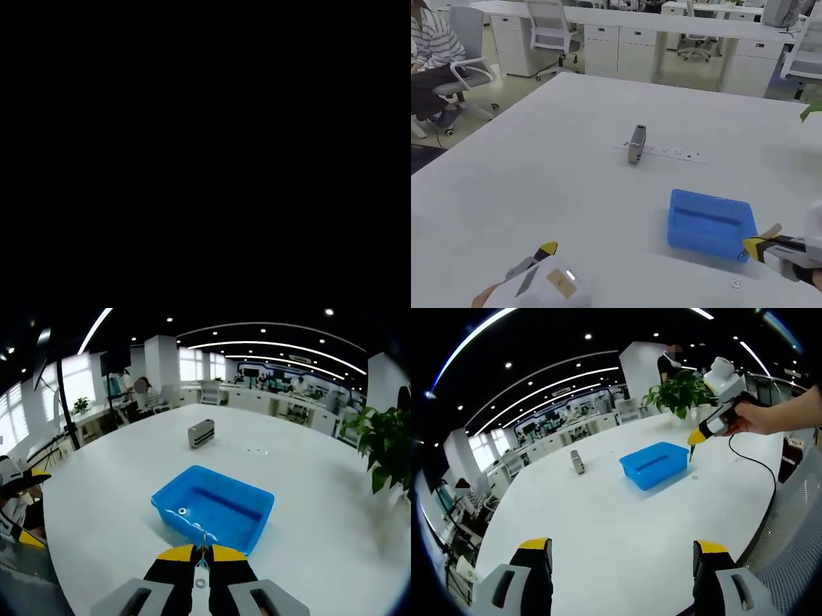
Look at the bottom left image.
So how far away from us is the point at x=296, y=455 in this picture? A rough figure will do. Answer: Looking through the camera, the point at x=296, y=455 is about 439 mm away.
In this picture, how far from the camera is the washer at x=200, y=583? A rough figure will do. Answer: From where the picture was taken, the washer at x=200, y=583 is about 151 mm away.
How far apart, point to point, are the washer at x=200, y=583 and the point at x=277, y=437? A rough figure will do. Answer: The distance separating the washer at x=200, y=583 and the point at x=277, y=437 is roughly 589 mm.
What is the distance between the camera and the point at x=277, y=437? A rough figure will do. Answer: The z-distance from the camera to the point at x=277, y=437 is 572 mm.
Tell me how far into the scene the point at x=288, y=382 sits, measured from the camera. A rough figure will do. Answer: The depth at the point at x=288, y=382 is 4210 mm.
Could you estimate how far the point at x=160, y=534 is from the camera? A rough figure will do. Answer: From the lens, the point at x=160, y=534 is about 217 mm away.
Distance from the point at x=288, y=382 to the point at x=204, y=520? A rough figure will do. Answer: distance from the point at x=204, y=520 to the point at x=288, y=382 is roughly 5816 mm
